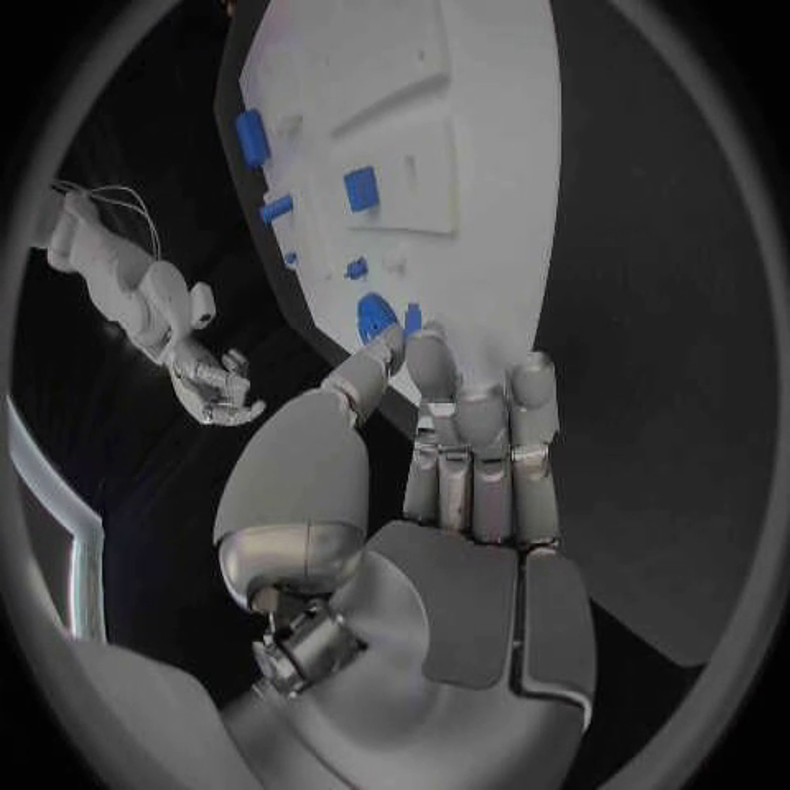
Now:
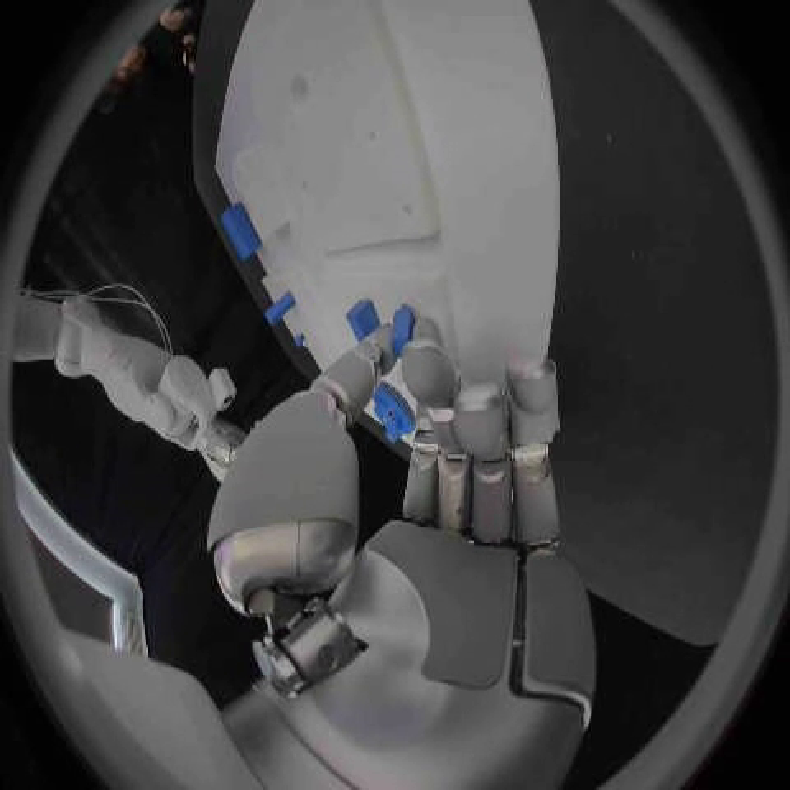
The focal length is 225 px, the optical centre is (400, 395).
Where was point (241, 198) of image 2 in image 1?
[258, 104]
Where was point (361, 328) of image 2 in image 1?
[359, 199]
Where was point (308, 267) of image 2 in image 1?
[313, 164]
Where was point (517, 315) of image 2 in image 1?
[537, 184]
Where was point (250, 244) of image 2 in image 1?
[258, 152]
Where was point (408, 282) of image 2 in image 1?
[420, 146]
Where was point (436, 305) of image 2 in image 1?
[448, 171]
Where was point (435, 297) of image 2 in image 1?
[447, 161]
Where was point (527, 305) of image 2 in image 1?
[549, 172]
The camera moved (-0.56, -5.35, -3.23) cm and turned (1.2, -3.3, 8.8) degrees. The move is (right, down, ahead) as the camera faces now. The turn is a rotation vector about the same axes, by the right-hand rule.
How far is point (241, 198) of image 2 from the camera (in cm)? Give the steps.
Match in image 1: (258, 104)
Lens distortion: too large to triangulate
Estimated depth: about 19.5 cm
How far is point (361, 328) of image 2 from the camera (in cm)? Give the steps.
Match in image 1: (359, 199)
Lens distortion: too large to triangulate
Estimated depth: about 15.6 cm
